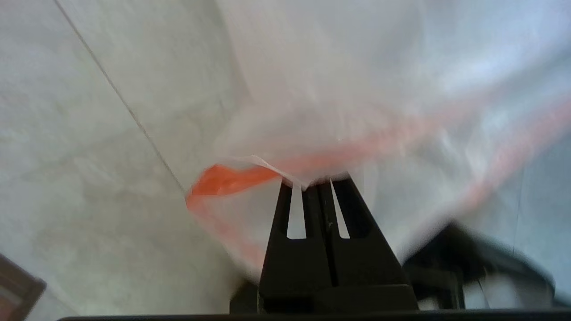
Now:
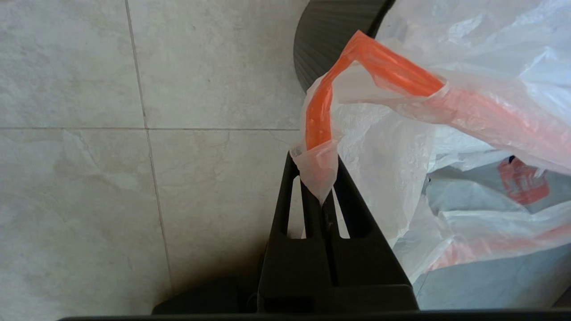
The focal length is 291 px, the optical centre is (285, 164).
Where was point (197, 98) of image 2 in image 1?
[172, 76]
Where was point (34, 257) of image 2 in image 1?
[111, 283]
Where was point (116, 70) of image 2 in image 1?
[86, 80]
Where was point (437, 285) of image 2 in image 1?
[536, 189]
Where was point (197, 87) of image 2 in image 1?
[166, 64]
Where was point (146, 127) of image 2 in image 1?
[140, 125]
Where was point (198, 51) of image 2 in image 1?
[148, 25]
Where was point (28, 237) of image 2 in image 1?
[97, 266]
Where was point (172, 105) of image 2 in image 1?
[152, 94]
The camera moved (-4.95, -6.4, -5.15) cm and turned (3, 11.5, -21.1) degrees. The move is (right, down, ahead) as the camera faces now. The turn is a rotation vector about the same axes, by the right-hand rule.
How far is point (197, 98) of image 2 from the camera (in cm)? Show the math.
In image 1: (172, 76)
Lens distortion: small
With the camera's turn undone = (172, 76) rotated by (-3, -11.5, 21.1) degrees = (144, 37)
Disparity in y = 37 - 98 = -61 px
Pixels from centre = 37 - 164 = -127 px
Depth = (focal length · move down - pixels from centre · move ahead) / disparity = (291 · (-6.4) - (-127) · (-5.15)) / (-61) = (-1862.4 - 654.05) / (-61) = -2516.45 / (-61) = 41.3 cm
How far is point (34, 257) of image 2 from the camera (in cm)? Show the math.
In image 1: (111, 283)
Lens distortion: small
With the camera's turn undone = (111, 283) rotated by (-3, -11.5, 21.1) degrees = (-28, 226)
Disparity in x = -28 - 34 = -62 px
Pixels from centre = -28 - 285 = -313 px
Depth = (focal length · move right - pixels from centre · move ahead) / disparity = (291 · (-4.95) - (-313) · (-5.15)) / (-62) = (-1440.45 - 1611.95) / (-62) = -3052.4 / (-62) = 49.2 cm
